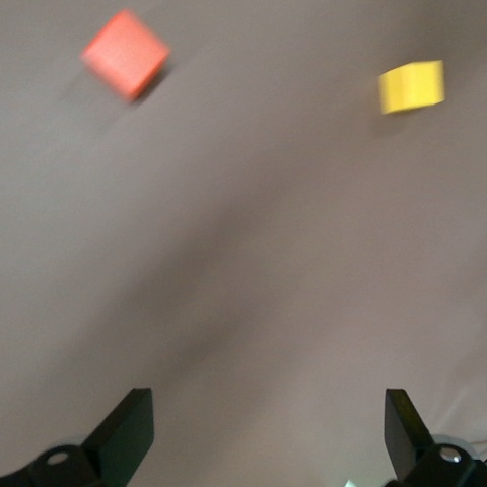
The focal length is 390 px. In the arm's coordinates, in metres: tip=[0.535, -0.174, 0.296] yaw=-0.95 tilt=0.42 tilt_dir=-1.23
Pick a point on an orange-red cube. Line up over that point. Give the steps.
Orange-red cube: pixel (125, 54)
Spot straight below the gripper: (176, 255)
Offset right in the picture ≈ -0.034 m
Offset up in the picture ≈ 0.198 m
Picture right, in the arm's axes = (cos(yaw), sin(yaw)) = (cos(-0.95), sin(-0.95)) = (0.582, -0.813)
Picture up, in the arm's axes = (-sin(yaw), cos(yaw)) = (0.813, 0.582)
Move = offset right × picture right + offset up × picture up = -0.034 × (0.582, -0.813) + 0.198 × (0.813, 0.582) = (0.141, 0.143) m
Target = tip + move = (0.535, -0.174) + (0.141, 0.143) = (0.676, -0.031) m
Distance to move = √(0.141² + 0.143²) = 0.201 m
Already lined up (within 0.02 m)? 0.201 ≥ 0.02, so no
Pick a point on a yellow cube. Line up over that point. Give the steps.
Yellow cube: pixel (413, 87)
Spot straight below the gripper: (176, 255)
Offset right in the picture ≈ 0.294 m
Offset up in the picture ≈ 0.187 m
Picture right, in the arm's axes = (cos(yaw), sin(yaw)) = (cos(-0.95), sin(-0.95)) = (0.582, -0.813)
Picture up, in the arm's axes = (-sin(yaw), cos(yaw)) = (0.813, 0.582)
Move = offset right × picture right + offset up × picture up = 0.294 × (0.582, -0.813) + 0.187 × (0.813, 0.582) = (0.323, -0.130) m
Target = tip + move = (0.535, -0.174) + (0.323, -0.130) = (0.858, -0.304) m
Distance to move = √(0.323² + (-0.130)²) = 0.348 m
Already lined up (within 0.02 m)? 0.348 ≥ 0.02, so no
